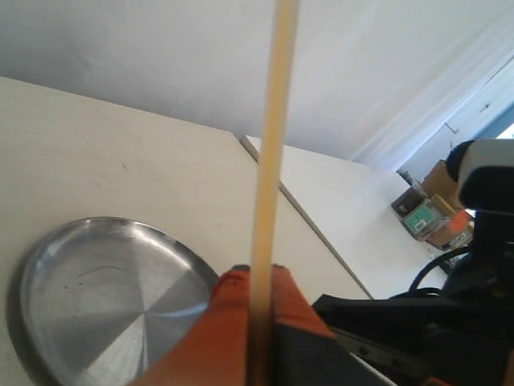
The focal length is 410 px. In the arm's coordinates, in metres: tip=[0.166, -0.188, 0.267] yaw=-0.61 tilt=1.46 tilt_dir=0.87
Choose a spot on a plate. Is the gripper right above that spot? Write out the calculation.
Plate: at (89, 279)
Spot straight below the gripper: below the picture
Gap right in the picture ≈ -0.004 m
Gap up in the picture ≈ 0.248 m
Picture right, in the arm's axes = (cos(yaw), sin(yaw)) = (cos(-0.61), sin(-0.61)) = (0.820, -0.573)
Picture up, in the arm's axes = (-sin(yaw), cos(yaw)) = (0.573, 0.820)
Move = gap right × picture right + gap up × picture up = -0.004 × (0.820, -0.573) + 0.248 × (0.573, 0.820) = (0.139, 0.206) m
New position = tip + move = (0.166, -0.188) + (0.139, 0.206) = (0.305, 0.018) m
Length of the move = √(0.139² + 0.206²) = 0.249 m
Lined up (within 0.02 m)? 0.249 ≥ 0.02, so no
